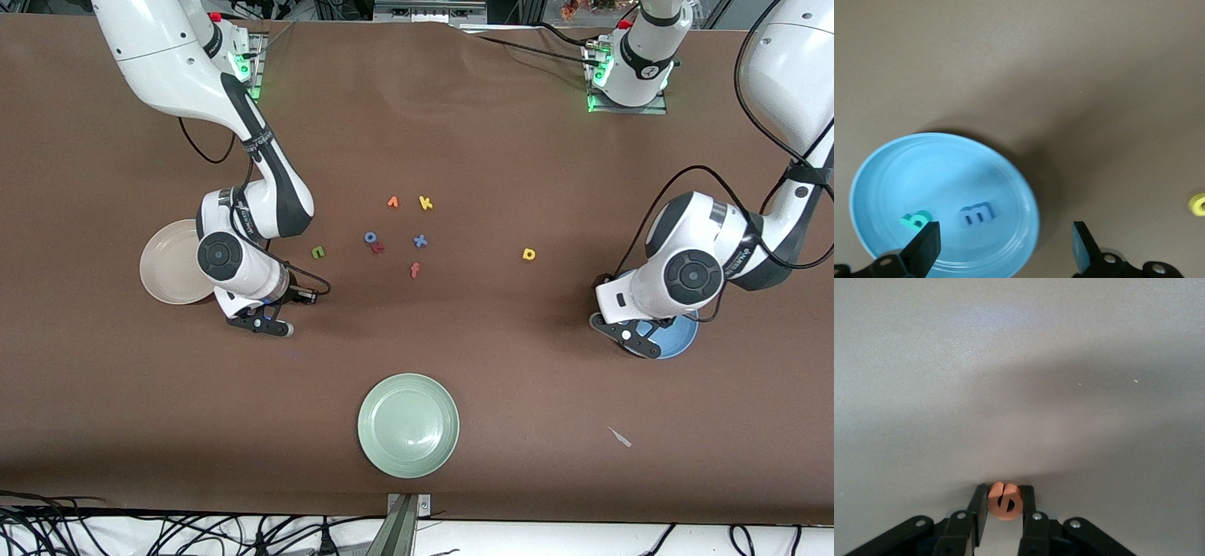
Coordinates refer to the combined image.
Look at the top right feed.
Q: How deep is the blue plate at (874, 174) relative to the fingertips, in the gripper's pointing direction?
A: 69 millimetres or so.
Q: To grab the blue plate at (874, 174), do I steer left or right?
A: Left!
